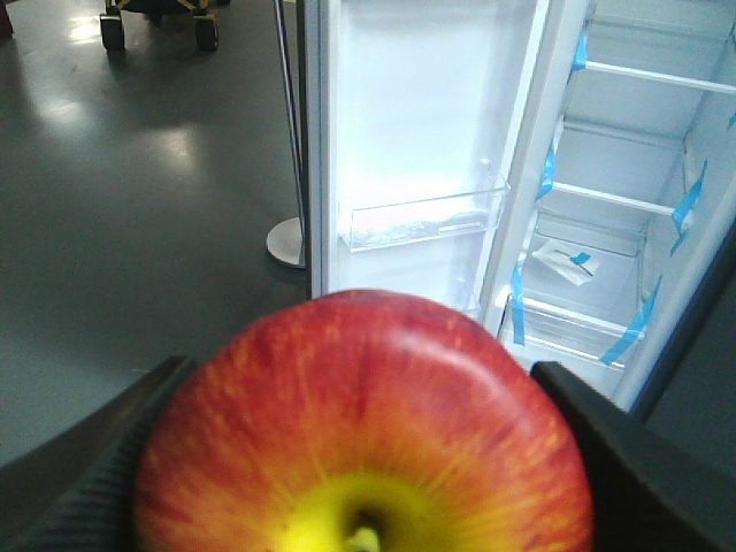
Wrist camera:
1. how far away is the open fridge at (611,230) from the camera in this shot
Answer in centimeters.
~153.0 cm.
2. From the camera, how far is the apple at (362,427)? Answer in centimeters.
~8.0 cm.
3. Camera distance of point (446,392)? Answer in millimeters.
~83 mm.
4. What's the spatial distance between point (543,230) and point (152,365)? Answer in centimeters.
~110.8 cm.
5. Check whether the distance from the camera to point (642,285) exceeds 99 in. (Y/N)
N.
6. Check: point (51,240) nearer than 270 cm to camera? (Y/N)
Y.
